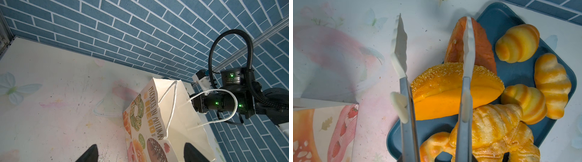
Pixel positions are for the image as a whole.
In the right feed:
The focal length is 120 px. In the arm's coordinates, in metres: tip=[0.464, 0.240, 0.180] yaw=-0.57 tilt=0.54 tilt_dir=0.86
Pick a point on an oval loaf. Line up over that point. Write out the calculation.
Oval loaf: at (438, 90)
Where the gripper would land: (427, 122)
Offset right in the image ≈ 0.014 m
Offset up in the image ≈ 0.056 m
Image right, in the arm's axes = (cos(yaw), sin(yaw)) = (cos(-0.57), sin(-0.57)) = (0.842, -0.540)
Image up, in the arm's axes = (-sin(yaw), cos(yaw)) = (0.540, 0.842)
Move = offset right × image right + offset up × image up = 0.014 × (0.842, -0.540) + 0.056 × (0.540, 0.842) = (0.042, 0.040) m
Target = tip + move = (0.464, 0.240) + (0.042, 0.040) = (0.506, 0.280) m
Length of the move = √(0.042² + 0.040²) = 0.058 m
Lined up already (within 0.02 m)? 0.058 ≥ 0.02, so no
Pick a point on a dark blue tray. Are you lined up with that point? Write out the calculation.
Dark blue tray: at (502, 16)
Where the gripper would land: (427, 122)
Offset right in the image ≈ 0.169 m
Offset up in the image ≈ 0.221 m
Image right, in the arm's axes = (cos(yaw), sin(yaw)) = (cos(-0.57), sin(-0.57)) = (0.842, -0.540)
Image up, in the arm's axes = (-sin(yaw), cos(yaw)) = (0.540, 0.842)
Move = offset right × image right + offset up × image up = 0.169 × (0.842, -0.540) + 0.221 × (0.540, 0.842) = (0.262, 0.095) m
Target = tip + move = (0.464, 0.240) + (0.262, 0.095) = (0.726, 0.335) m
Length of the move = √(0.262² + 0.095²) = 0.279 m
Lined up (within 0.02 m)? 0.279 ≥ 0.02, so no
